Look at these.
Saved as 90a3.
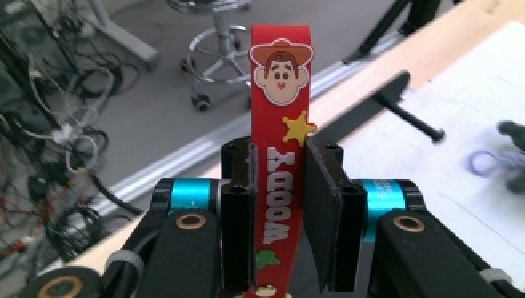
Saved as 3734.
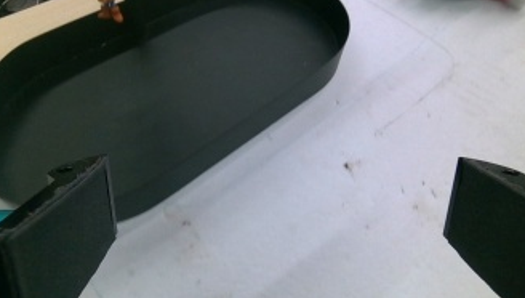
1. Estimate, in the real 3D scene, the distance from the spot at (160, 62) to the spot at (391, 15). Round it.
0.23 m
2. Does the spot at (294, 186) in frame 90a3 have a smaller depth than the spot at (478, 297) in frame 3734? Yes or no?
yes
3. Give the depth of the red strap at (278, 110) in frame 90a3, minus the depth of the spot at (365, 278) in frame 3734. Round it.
-0.11 m
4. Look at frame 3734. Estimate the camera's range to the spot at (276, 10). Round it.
0.34 m
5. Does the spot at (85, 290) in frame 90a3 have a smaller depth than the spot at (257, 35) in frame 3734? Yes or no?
yes
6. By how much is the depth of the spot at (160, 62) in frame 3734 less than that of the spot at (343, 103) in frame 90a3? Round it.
0.21 m
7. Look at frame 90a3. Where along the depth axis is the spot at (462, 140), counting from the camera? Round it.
0.42 m
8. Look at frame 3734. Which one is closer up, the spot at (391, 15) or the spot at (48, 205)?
the spot at (48, 205)
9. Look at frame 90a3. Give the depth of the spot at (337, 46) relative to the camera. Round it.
1.53 m
